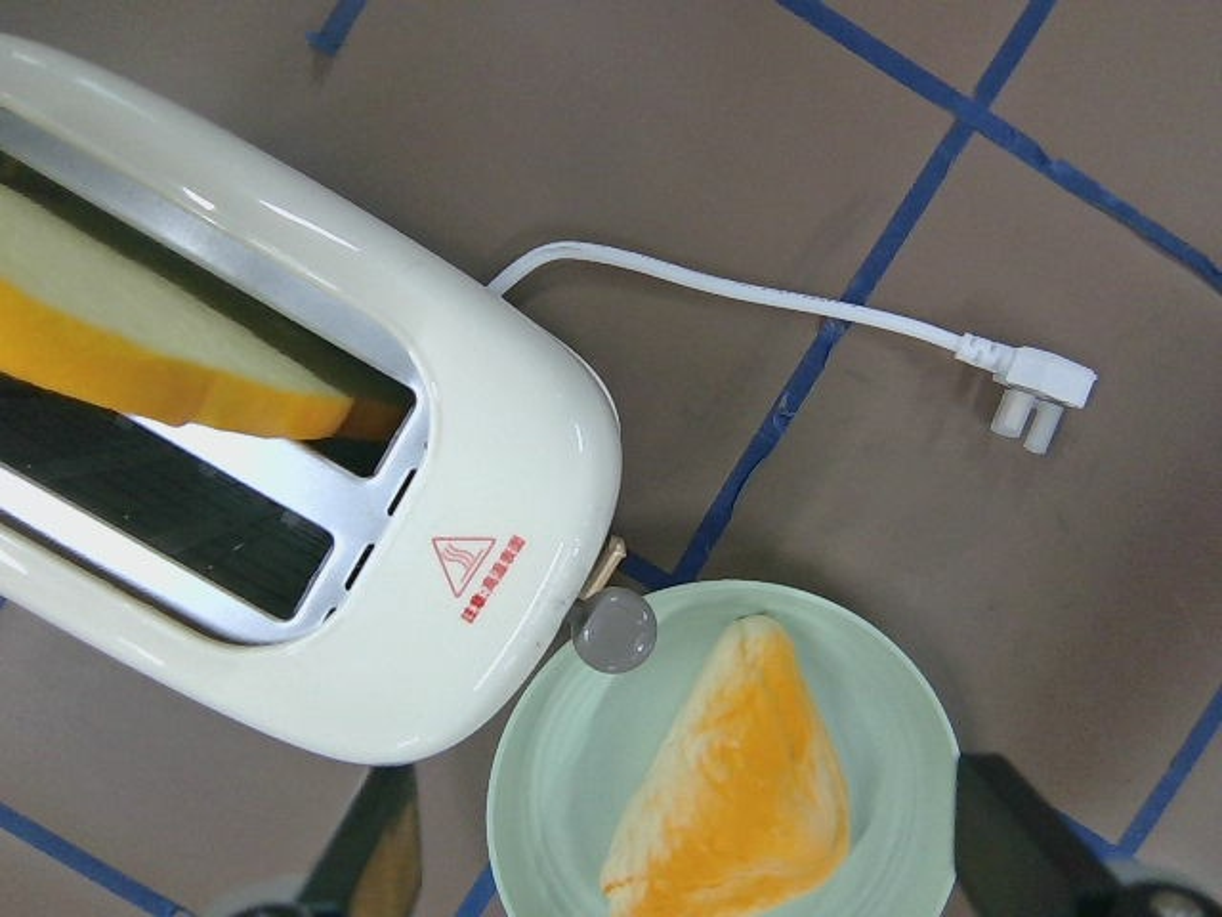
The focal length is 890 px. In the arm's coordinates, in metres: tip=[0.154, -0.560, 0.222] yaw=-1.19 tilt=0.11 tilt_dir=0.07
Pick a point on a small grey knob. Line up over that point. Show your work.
Small grey knob: at (613, 621)
Where the gripper would land: (648, 664)
Gap right in the picture ≈ -0.009 m
Gap up in the picture ≈ 0.012 m
Picture right, in the arm's axes = (cos(yaw), sin(yaw)) = (cos(-1.19), sin(-1.19)) = (0.372, -0.928)
Picture up, in the arm's axes = (-sin(yaw), cos(yaw)) = (0.928, 0.372)
Move = gap right · picture right + gap up · picture up = -0.009 · (0.372, -0.928) + 0.012 · (0.928, 0.372) = (0.008, 0.013) m
Goal = tip + move = (0.154, -0.560) + (0.008, 0.013) = (0.162, -0.547) m
Distance to move = √(0.008² + 0.013²) = 0.015 m
Lined up before the move (within 0.02 m)? 0.015 < 0.02, so yes
